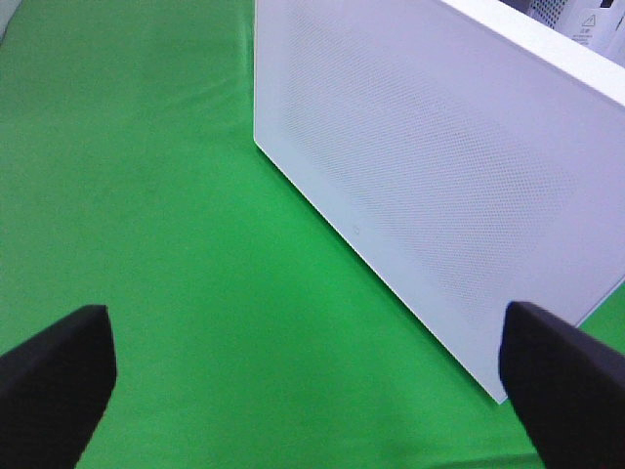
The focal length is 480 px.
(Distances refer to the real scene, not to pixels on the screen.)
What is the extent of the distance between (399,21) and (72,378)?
0.24m

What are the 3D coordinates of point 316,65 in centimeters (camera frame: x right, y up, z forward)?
(0.5, 10.8, 35.4)

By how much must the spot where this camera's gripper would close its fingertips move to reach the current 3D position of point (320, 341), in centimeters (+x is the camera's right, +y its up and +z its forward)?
(0.8, -7.0, 26.1)

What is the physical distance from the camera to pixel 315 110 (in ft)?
1.25

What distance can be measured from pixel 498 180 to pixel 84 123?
0.45 m

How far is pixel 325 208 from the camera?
435 millimetres

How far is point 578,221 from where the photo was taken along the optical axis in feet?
0.76

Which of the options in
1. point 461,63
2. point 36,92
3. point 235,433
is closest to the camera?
point 461,63

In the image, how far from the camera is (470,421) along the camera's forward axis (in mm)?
349

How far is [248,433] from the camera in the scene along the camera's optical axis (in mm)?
336

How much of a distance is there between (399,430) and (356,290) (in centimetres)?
11.4

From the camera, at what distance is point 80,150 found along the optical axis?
1.649ft

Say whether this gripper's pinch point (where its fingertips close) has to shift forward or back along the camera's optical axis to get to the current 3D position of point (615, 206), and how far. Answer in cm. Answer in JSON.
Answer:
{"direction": "forward", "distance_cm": 9.3}

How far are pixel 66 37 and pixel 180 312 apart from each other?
17.61 inches

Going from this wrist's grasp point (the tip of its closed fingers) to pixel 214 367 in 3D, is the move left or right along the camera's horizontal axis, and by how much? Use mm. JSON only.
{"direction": "left", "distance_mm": 72}

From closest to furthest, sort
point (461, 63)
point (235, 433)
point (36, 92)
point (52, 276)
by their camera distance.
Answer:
1. point (461, 63)
2. point (235, 433)
3. point (52, 276)
4. point (36, 92)

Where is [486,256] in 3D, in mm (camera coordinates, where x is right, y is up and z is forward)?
(106, -26, 292)

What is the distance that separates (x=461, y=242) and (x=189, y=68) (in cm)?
43.8

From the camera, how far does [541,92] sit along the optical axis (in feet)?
0.72

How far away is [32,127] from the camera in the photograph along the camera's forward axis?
521 mm

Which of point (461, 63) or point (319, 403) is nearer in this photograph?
point (461, 63)

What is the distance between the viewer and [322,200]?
1.423 ft

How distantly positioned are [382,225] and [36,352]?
299 mm

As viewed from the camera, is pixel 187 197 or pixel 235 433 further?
pixel 187 197

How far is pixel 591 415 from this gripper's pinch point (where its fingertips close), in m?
0.06

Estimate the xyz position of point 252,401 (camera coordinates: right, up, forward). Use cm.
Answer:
(-4.2, -13.5, 34.9)

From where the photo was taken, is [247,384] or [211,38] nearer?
[247,384]
